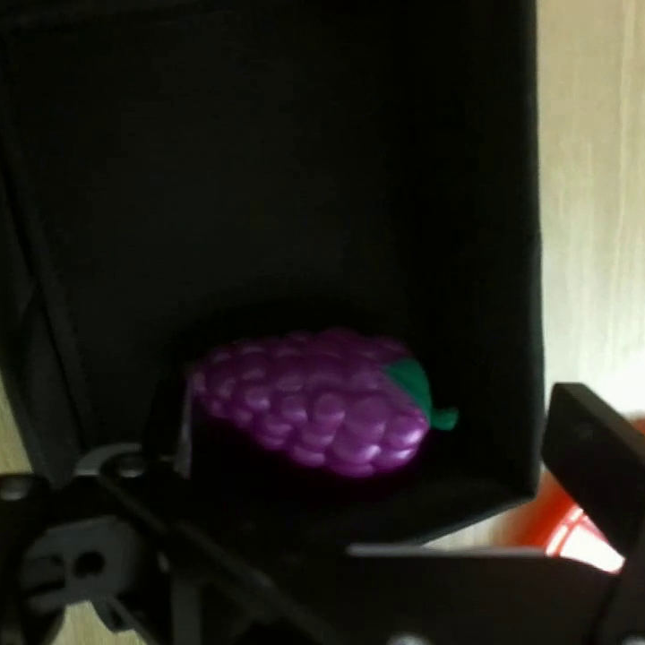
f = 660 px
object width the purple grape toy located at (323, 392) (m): 0.04
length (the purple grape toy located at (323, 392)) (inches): 4
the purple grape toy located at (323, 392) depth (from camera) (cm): 19
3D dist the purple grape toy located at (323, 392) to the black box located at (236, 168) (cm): 8
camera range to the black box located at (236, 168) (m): 0.21
